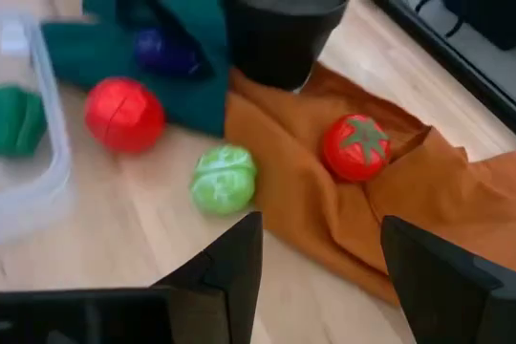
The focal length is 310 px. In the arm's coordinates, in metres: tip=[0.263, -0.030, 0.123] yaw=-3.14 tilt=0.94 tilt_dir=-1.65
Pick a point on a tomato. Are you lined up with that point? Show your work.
Tomato: at (356, 146)
Where the gripper would land if lowered vertically: (285, 302)
Error right in the picture ~ 0.048 m
Error up in the picture ~ 0.104 m
Picture right, in the arm's axes = (cos(yaw), sin(yaw)) = (cos(-3.14), sin(-3.14)) = (-1.000, -0.002)
Picture up, in the arm's axes = (-sin(yaw), cos(yaw)) = (0.002, -1.000)
Move = error right * picture right + error up * picture up = 0.048 * (-1.000, -0.002) + 0.104 * (0.002, -1.000) = (-0.048, -0.104) m
Goal = tip + move = (0.263, -0.030) + (-0.048, -0.104) = (0.215, -0.134) m
Length of the move = sqrt((-0.048)**2 + (-0.104)**2) = 0.115 m
Lined up (within 0.02 m)? 0.115 >= 0.02, so no
